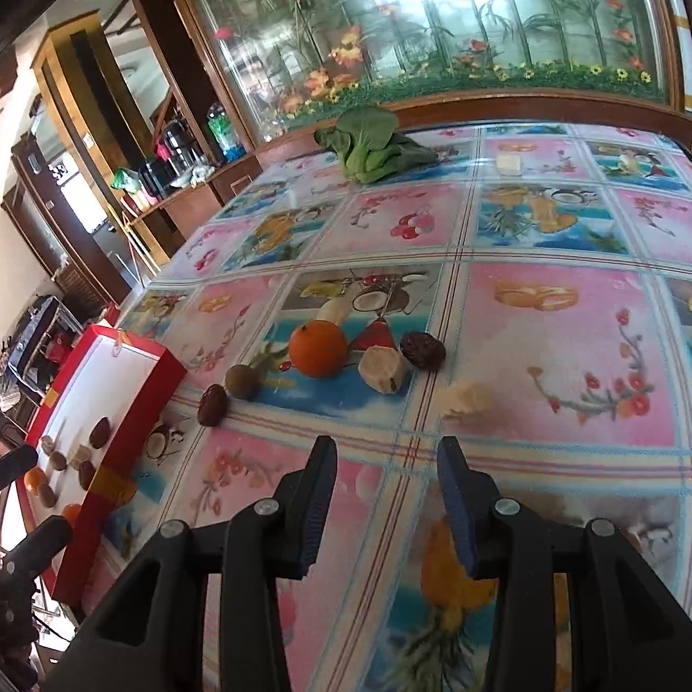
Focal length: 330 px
Relative to the orange @ (x=317, y=344), how far left/right, up/down and forward/back is the brown fruit @ (x=214, y=402), using the camera's directions?
[a] left 74mm, up 36mm, forward 15mm
[b] right 74mm, down 36mm, forward 15mm
[c] left 74mm, down 36mm, forward 15mm
[d] right 74mm, up 36mm, forward 15mm
-> [c]
Does the orange @ (x=317, y=344) measure more than 20mm in width?
[a] No
[b] Yes
-> [b]
